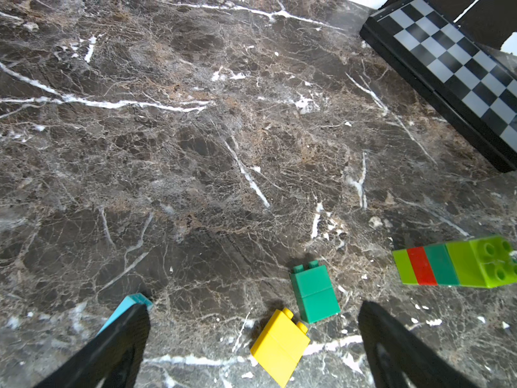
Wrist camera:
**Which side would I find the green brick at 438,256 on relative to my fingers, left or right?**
right

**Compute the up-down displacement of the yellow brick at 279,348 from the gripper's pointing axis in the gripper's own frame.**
down: 9.7 cm

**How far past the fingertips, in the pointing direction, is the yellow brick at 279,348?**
~3.8 cm

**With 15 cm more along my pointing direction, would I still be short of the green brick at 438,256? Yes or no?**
no

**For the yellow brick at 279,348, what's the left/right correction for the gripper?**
right: 2.3 cm

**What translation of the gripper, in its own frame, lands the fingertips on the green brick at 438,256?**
right: 16.2 cm, down: 4.6 cm, forward: 8.0 cm

